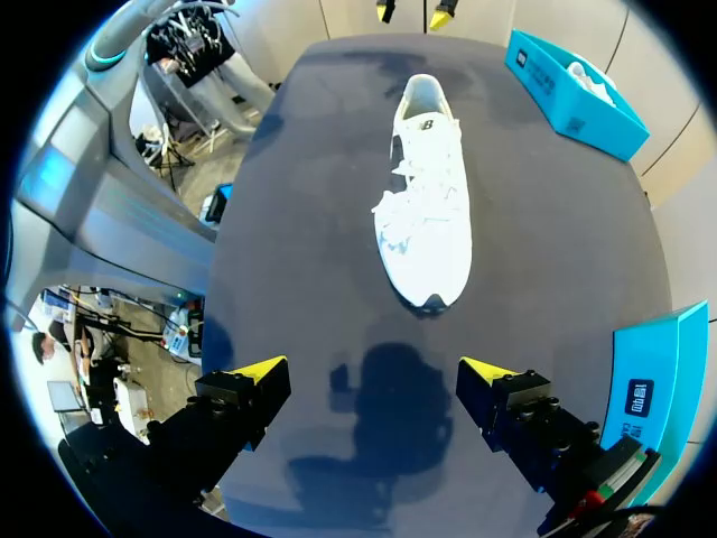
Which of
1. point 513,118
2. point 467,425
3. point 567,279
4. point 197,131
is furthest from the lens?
point 197,131

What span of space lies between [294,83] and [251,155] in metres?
0.275

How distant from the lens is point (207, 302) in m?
0.297

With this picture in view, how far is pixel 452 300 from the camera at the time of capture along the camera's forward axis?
0.220 meters

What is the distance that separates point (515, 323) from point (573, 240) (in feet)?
0.569

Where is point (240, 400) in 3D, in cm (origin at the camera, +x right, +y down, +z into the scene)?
(-4.6, 4.3, 6.4)

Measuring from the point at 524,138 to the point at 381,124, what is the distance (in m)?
0.271

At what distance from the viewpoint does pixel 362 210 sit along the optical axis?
30.6 cm

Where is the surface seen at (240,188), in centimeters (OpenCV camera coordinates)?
(-23.5, -15.2, 34.6)

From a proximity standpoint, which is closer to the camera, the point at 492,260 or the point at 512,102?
the point at 492,260

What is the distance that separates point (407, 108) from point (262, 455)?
1.707ft

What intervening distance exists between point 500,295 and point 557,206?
192mm

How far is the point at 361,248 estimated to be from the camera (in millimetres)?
292

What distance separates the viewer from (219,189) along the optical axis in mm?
874

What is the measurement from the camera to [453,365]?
0.245 meters

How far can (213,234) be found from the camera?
65.5 cm

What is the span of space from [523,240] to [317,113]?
1.409ft

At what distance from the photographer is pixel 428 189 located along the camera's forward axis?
8.40 inches

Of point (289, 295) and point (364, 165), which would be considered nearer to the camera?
point (289, 295)

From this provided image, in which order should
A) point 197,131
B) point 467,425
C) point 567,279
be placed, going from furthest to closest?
point 197,131, point 567,279, point 467,425

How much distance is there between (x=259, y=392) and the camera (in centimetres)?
7.6

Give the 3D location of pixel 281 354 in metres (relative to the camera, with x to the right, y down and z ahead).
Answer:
(-0.116, 0.099, 0.268)

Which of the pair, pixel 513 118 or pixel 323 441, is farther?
pixel 513 118
